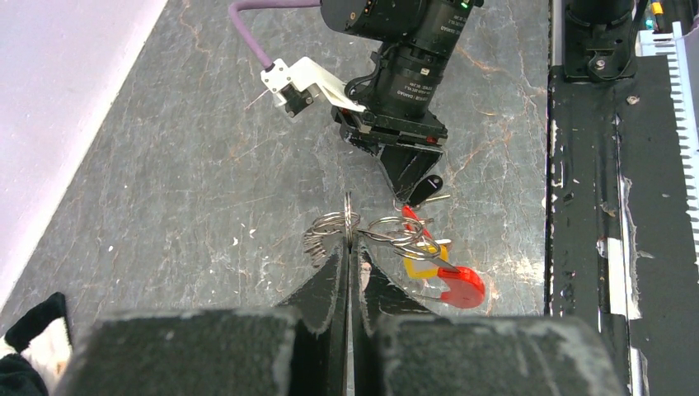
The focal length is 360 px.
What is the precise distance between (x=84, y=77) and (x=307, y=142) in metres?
0.46

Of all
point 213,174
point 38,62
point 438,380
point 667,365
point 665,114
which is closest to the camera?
point 438,380

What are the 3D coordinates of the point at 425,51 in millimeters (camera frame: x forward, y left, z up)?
(278, -55, 116)

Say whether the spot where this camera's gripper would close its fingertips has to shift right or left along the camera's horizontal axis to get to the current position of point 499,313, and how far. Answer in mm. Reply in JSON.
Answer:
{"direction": "right", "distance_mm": 138}

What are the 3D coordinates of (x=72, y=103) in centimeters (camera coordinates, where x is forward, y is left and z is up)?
(60.5, 48.4, 16.4)

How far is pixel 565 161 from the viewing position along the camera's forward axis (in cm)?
37.3

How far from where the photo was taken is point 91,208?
54.2 centimetres

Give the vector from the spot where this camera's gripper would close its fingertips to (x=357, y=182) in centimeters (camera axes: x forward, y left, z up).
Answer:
(28.3, -0.5, 3.8)

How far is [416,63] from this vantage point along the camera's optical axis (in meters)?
0.28

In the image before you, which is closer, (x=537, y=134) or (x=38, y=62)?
(x=537, y=134)

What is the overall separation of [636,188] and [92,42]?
83.7 cm

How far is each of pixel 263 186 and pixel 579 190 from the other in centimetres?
36.5

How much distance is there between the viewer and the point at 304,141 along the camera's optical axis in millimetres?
479

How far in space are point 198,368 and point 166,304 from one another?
477 millimetres

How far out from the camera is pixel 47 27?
563 millimetres

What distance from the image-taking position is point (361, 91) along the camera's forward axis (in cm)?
31.2

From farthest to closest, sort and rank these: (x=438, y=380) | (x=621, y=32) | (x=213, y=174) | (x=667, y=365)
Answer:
1. (x=213, y=174)
2. (x=621, y=32)
3. (x=667, y=365)
4. (x=438, y=380)

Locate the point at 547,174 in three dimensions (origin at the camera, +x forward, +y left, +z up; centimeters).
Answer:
(37.8, -20.5, 2.6)

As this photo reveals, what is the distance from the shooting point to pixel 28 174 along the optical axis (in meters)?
0.55

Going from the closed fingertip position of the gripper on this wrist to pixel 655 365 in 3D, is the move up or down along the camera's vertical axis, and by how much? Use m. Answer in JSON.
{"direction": "down", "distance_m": 0.115}

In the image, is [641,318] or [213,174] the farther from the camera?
[213,174]

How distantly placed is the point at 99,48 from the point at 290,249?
1.817 ft

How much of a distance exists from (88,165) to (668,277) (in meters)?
0.78

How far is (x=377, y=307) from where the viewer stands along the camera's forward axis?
0.256ft

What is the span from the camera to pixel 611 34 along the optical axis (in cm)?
40.3

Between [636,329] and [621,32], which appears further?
[621,32]

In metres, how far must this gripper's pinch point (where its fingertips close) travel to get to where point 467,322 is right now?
0.12
